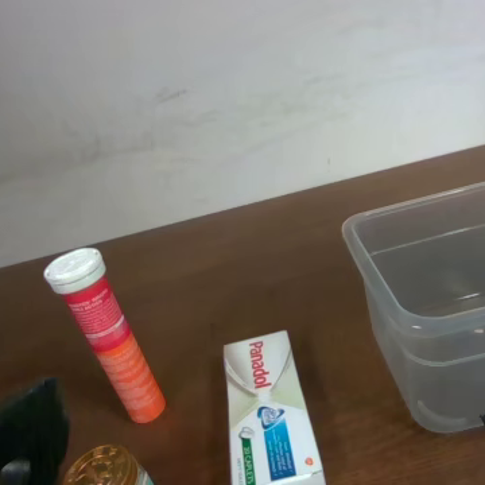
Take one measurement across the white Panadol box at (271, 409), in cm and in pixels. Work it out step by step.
Real size ≈ 4.9 cm
Opposite edges: (230, 412), (305, 407)
Apparent size = √((305 − 230)² + (412 − 407)²) = 75 px
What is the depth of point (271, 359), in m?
0.31
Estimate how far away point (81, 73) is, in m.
0.53
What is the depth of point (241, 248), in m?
0.52
